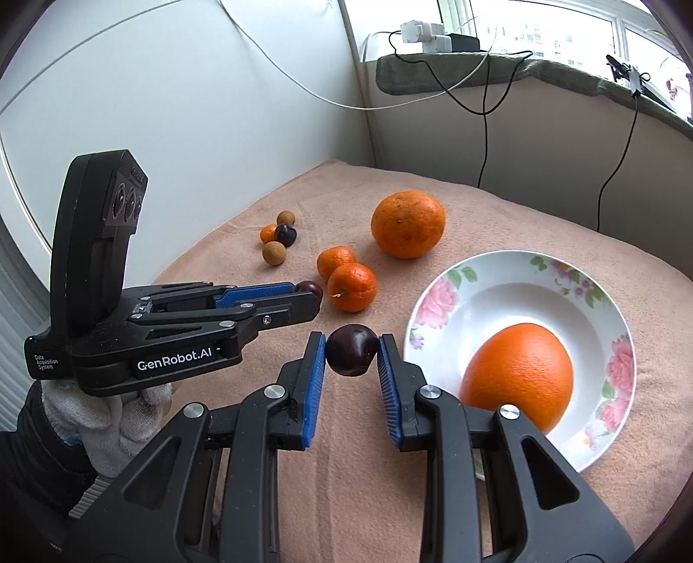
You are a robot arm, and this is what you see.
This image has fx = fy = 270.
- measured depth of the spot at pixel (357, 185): 15.5 inches
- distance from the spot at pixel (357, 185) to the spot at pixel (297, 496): 15.4 inches
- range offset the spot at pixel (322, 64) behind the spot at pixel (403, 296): 6.2 inches
